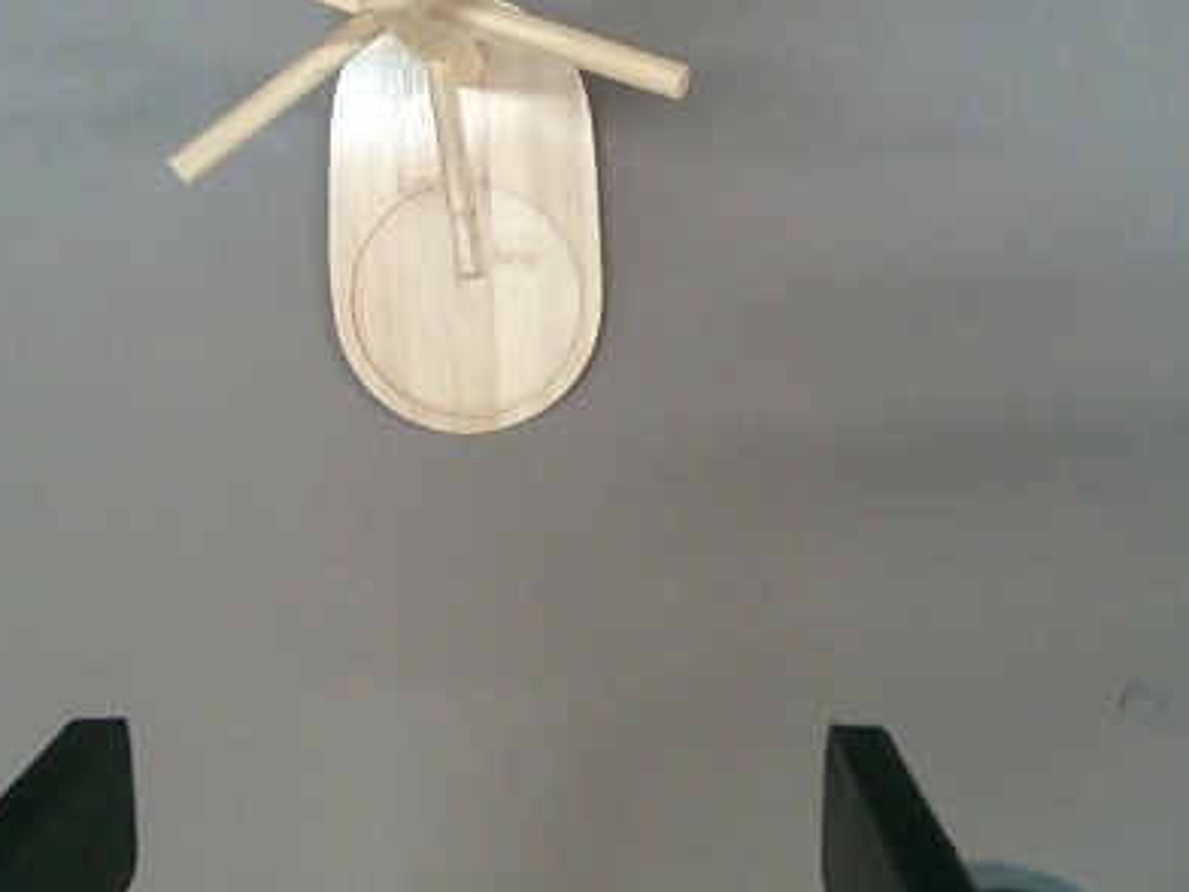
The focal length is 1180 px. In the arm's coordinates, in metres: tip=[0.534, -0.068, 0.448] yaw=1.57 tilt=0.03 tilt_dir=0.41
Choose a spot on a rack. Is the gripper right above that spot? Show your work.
Rack: at (456, 189)
Spot straight below the gripper: (524, 374)
Offset right in the image ≈ -0.020 m
Offset up in the image ≈ 0.091 m
Image right, in the arm's axes = (cos(yaw), sin(yaw)) = (cos(1.57), sin(1.57)) = (0.001, 1.000)
Image up, in the arm's axes = (-sin(yaw), cos(yaw)) = (-1.000, 0.001)
Move = offset right * image right + offset up * image up = -0.020 * (0.001, 1.000) + 0.091 * (-1.000, 0.001) = (-0.091, -0.020) m
Target = tip + move = (0.534, -0.068) + (-0.091, -0.020) = (0.443, -0.088) m
Distance to move = sqrt((-0.091)^2 + (-0.020)^2) = 0.093 m
Lined up (within 0.02 m)? 0.093 >= 0.02, so no
